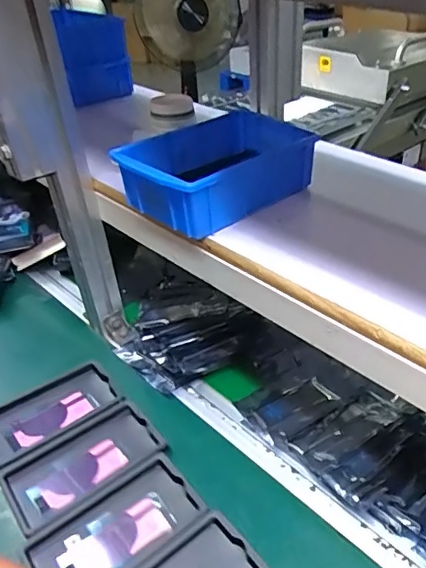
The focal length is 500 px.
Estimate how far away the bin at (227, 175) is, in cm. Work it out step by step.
Edge pixels: (127, 200), (318, 138)
True size: about 22.9 cm
Size in the image = sqrt((318 - 127)^2 + (200 - 138)^2) = 201 px
Depth = focal length * true size / size in the image = 500 * 22.9 / 201 = 57.0 cm
